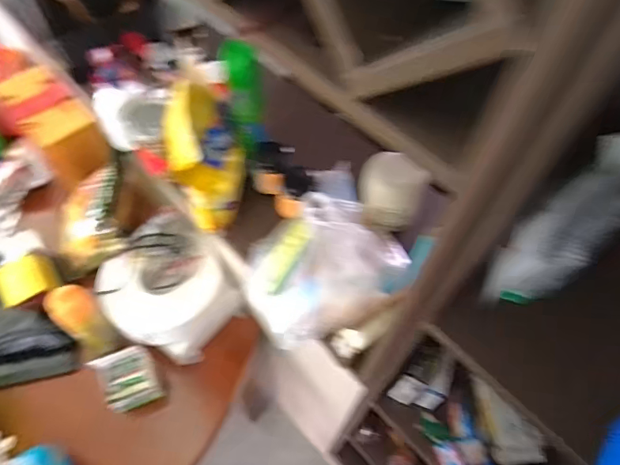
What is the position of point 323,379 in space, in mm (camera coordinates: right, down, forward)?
(35, 391, 1208)

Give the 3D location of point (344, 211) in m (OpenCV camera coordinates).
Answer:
(0.055, -0.034, 0.728)

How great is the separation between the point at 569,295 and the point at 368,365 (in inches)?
11.86

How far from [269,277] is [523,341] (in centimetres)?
41.4

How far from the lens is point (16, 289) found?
0.94 metres

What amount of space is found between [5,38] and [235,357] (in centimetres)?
113.5

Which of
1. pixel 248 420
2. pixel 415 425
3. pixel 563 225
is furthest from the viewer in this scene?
pixel 248 420

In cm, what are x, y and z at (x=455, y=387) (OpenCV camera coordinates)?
(24.6, 26.3, 76.7)

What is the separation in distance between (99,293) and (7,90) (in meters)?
0.59

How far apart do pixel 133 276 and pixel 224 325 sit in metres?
0.23

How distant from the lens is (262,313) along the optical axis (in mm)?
764

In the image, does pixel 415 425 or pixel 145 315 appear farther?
pixel 145 315

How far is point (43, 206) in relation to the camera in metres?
1.10

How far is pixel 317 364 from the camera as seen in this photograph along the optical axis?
116.9cm

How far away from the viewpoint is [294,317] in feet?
2.35

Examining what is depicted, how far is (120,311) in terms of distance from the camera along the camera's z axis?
87.2cm

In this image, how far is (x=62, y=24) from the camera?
3.297 feet

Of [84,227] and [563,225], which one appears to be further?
[84,227]

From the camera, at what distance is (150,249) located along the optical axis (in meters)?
0.86

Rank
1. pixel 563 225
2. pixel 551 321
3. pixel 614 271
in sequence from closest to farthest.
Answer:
1. pixel 563 225
2. pixel 614 271
3. pixel 551 321

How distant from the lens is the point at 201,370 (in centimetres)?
97.3

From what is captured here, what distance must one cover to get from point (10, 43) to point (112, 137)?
724mm

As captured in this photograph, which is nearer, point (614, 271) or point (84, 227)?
point (614, 271)
